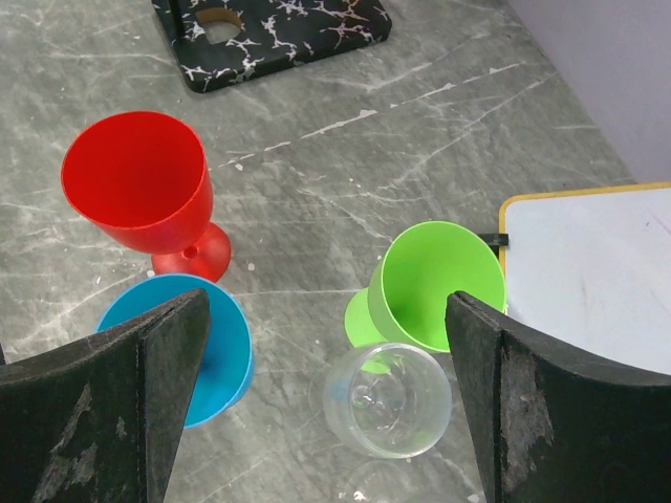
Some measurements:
How should the gripper move laterally to back off from the red goblet: to the right or to the left? right
The location of the blue bowl at x=141, y=299: how do I move the red goblet at x=133, y=173 there, using the camera's left/right, up/down and forward/back? 1.3 inches to the right, 3.3 inches down and 2.2 inches back
